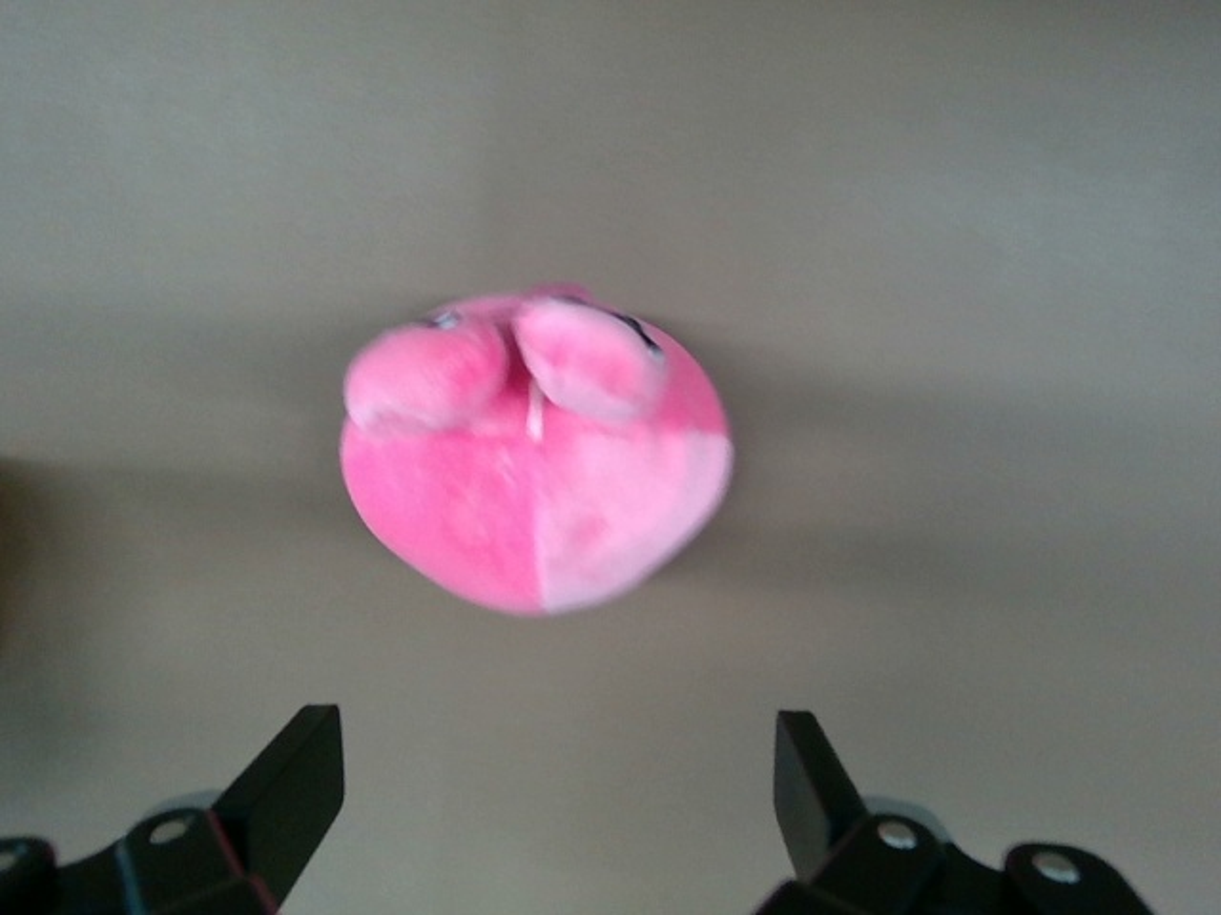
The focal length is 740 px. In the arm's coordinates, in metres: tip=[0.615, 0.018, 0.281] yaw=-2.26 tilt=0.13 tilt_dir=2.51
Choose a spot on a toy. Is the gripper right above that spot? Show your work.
Toy: pixel (537, 469)
Where the gripper would land: (582, 515)
Error right in the image ≈ -0.018 m
Error up in the image ≈ 0.022 m
Image right, in the arm's axes = (cos(yaw), sin(yaw)) = (cos(-2.26), sin(-2.26)) = (-0.636, -0.772)
Image up, in the arm's axes = (-sin(yaw), cos(yaw)) = (0.772, -0.636)
Move = error right × image right + error up × image up = -0.018 × (-0.636, -0.772) + 0.022 × (0.772, -0.636) = (0.028, 0.000) m
New position = tip + move = (0.615, 0.018) + (0.028, 0.000) = (0.643, 0.018) m
Distance to move = √(0.028² + 0.000²) = 0.028 m
Lined up (within 0.02 m)? 0.028 ≥ 0.02, so no
